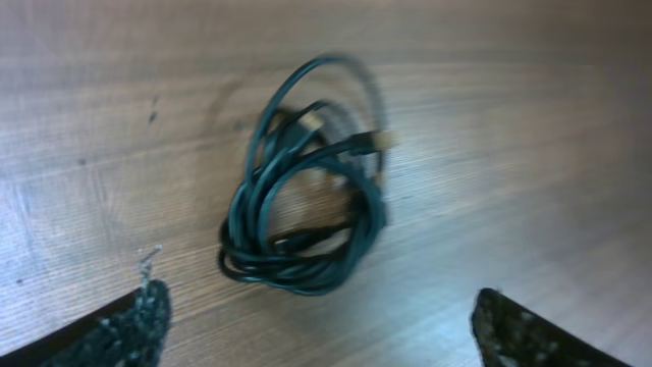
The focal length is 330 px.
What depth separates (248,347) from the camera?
22.9 centimetres

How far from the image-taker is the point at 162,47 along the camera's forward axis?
0.691ft

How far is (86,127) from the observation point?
0.627ft

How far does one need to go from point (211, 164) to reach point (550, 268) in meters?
0.40

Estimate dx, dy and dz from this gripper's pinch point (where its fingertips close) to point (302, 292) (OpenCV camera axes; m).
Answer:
(-0.015, 0.037, 0.123)

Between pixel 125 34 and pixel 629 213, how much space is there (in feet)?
2.13

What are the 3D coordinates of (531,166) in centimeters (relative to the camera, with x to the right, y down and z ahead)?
(23.6, -2.1, 37.9)

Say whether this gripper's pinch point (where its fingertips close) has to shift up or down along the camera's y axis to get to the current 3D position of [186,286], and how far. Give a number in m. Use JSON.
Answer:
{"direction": "down", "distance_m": 0.032}

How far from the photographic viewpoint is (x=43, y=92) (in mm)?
183

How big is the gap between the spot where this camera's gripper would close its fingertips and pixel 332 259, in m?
0.13

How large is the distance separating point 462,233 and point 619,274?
1.066ft

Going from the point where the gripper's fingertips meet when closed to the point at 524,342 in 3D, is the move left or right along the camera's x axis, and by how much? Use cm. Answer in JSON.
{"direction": "right", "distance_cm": 4.5}

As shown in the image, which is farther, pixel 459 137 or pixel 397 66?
pixel 459 137

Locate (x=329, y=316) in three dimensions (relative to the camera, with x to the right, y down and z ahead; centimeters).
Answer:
(0.2, 10.3, 25.8)

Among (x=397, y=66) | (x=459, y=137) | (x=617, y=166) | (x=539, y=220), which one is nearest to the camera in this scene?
(x=397, y=66)

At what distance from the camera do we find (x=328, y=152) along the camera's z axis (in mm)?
223

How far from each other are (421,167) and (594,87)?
336mm

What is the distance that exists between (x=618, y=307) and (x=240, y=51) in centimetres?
58.9

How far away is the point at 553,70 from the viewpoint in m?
0.41

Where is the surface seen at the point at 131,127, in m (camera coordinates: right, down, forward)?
(-0.120, -0.035, 0.202)

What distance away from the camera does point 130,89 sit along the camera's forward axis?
7.95 inches

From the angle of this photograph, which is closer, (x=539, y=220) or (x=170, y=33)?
(x=170, y=33)

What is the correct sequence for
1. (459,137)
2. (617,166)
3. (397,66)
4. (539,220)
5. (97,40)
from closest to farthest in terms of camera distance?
(97,40) → (397,66) → (459,137) → (539,220) → (617,166)

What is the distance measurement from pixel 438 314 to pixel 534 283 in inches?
5.87

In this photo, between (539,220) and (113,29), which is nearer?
(113,29)

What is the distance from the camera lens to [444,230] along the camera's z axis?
31.5 cm

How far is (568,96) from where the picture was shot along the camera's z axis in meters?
0.42
